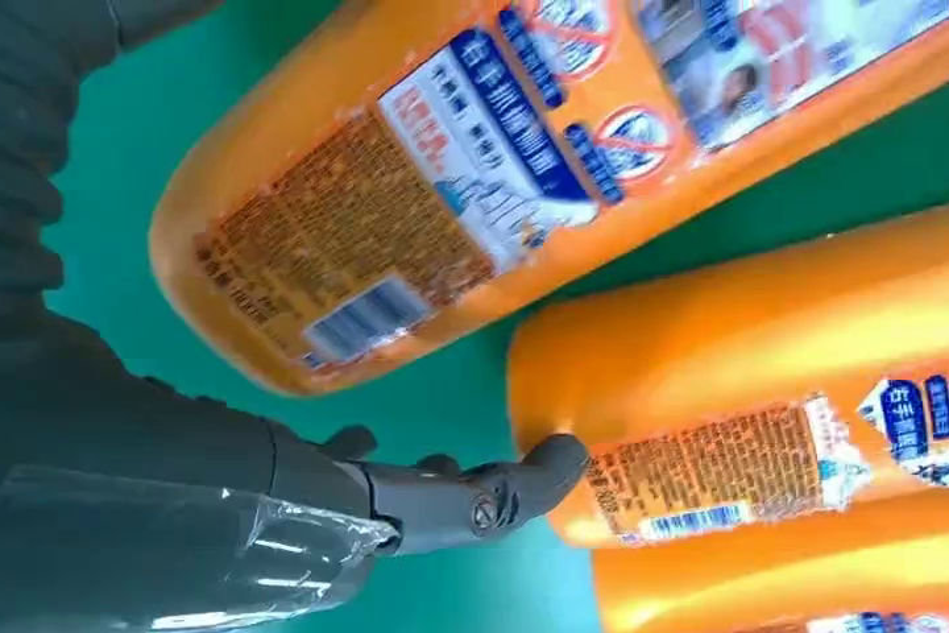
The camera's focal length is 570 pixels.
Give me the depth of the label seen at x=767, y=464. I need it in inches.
6.6 in.
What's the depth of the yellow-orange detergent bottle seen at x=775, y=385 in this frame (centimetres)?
About 15.8 cm from the camera.
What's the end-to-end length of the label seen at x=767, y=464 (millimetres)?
It's 75 mm long.
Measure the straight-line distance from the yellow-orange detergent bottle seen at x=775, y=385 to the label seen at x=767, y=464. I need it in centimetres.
Just about 2.6 cm.
